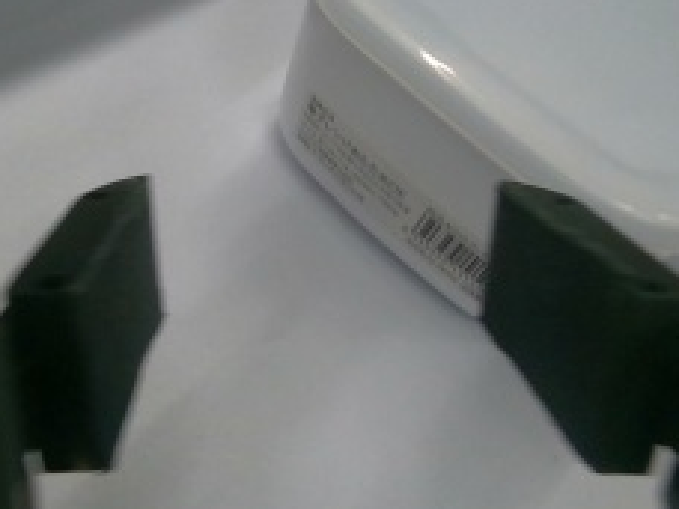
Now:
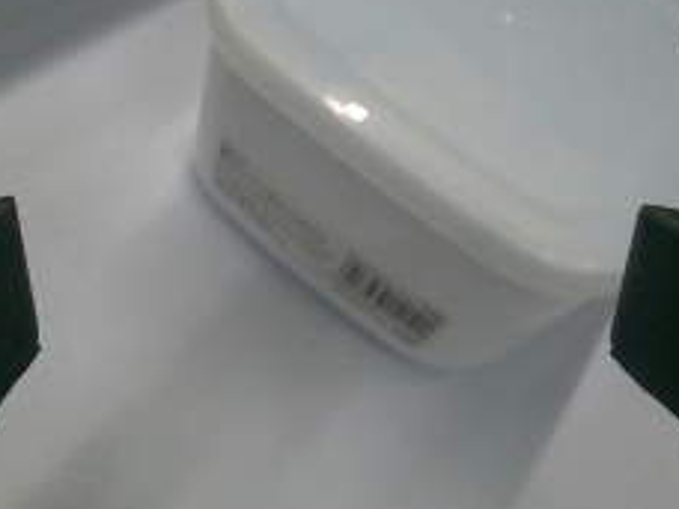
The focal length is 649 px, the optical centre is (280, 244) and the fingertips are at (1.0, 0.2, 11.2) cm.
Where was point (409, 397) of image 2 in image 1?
[467, 351]
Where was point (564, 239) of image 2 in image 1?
[643, 195]
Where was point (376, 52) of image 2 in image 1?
[469, 15]
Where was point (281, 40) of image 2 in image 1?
out of view
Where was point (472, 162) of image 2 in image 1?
[559, 119]
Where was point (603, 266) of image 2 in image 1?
out of view
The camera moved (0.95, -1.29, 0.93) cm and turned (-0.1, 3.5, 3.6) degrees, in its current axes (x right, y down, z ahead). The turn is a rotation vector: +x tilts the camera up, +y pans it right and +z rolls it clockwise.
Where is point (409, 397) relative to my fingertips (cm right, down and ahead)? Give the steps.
In image 1: (467, 351)
Lens distortion: small
Corrected for the turn = (467, 351) rotated by (0.1, -3.5, -3.6) degrees = (431, 338)
Disparity in y = 338 − 397 = -59 px
Pixels from centre = 338 − 244 = 94 px
Depth = (focal length × move down − pixels from centre × move ahead) / disparity = (649 × (-1.29) − 94 × 0.93) / (-59) = (-837.21 − 87.42) / (-59) = -924.63 / (-59) = 15.7 cm
Right of the camera = (x − centre x) × depth / focal length = (409 − 280) × 15.7 / 649 = 3.1 cm
Down from the camera = (y − centre y) × depth / focal length = (397 − 244) × 15.7 / 649 = 3.7 cm
Offset = (right, down, depth) − fingertips = (3.1, 3.7, 15.7) − (1.0, 0.2, 11.2) = (2.1, 3.5, 4.5) cm
Is that point where the fingertips would close? no
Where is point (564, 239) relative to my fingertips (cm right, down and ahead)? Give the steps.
In image 1: (643, 195)
Lens distortion: small
Corrected for the turn = (643, 195) rotated by (0.1, -3.5, -3.6) degrees = (589, 175)
Disparity in y = 175 − 239 = -64 px
Pixels from centre = 175 − 244 = -69 px
Depth = (focal length × move down − pixels from centre × move ahead) / disparity = (649 × (-1.29) − (-69) × 0.93) / (-64) = (-837.21 − (-64.17)) / (-64) = -773.04 / (-64) = 12.1 cm
Right of the camera = (x − centre x) × depth / focal length = (564 − 280) × 12.1 / 649 = 5.3 cm
Down from the camera = (y − centre y) × depth / focal length = (239 − 244) × 12.1 / 649 = -0.1 cm
Offset = (right, down, depth) − fingertips = (5.3, -0.1, 12.1) − (1.0, 0.2, 11.2) = (4.3, -0.3, 0.9) cm
Is that point where the fingertips would close? maybe
